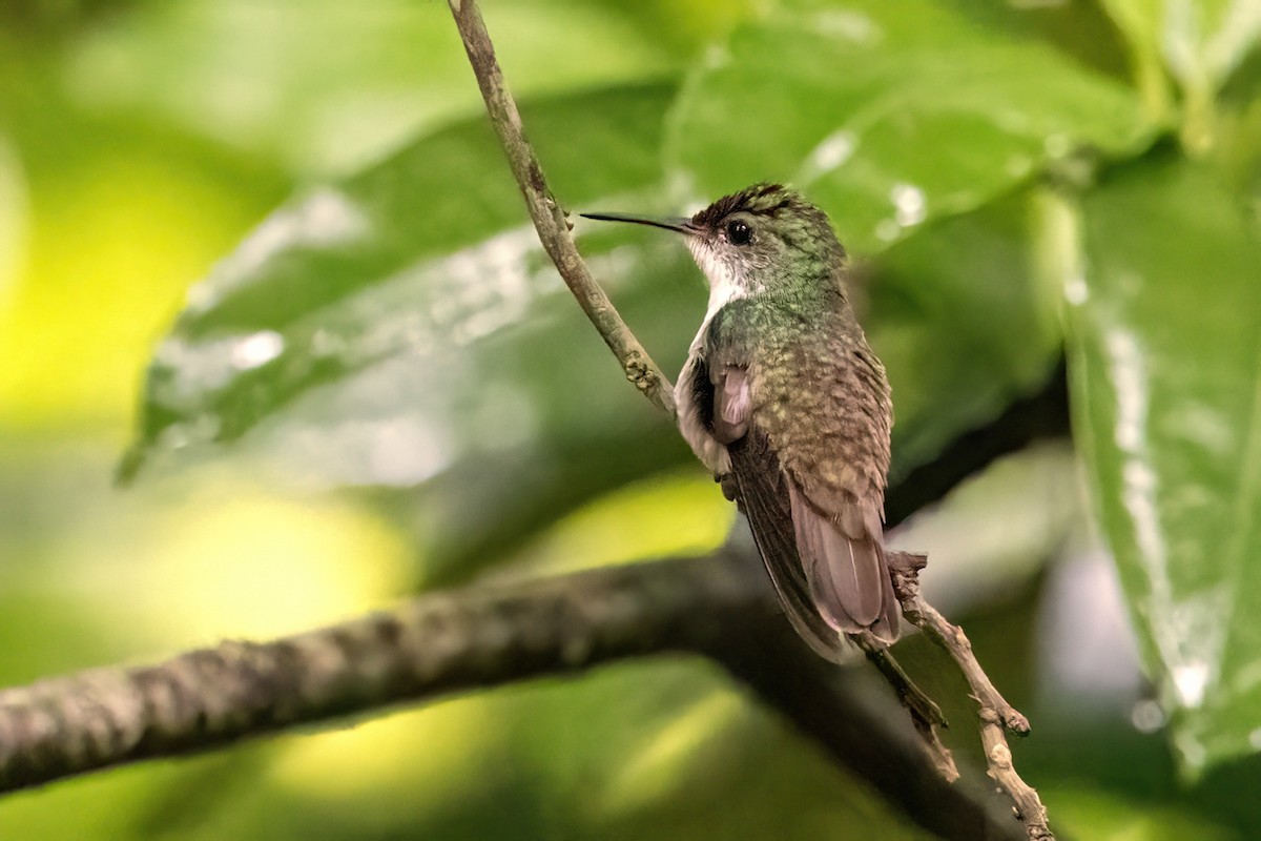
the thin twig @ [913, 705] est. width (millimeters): 3
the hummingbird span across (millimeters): 33
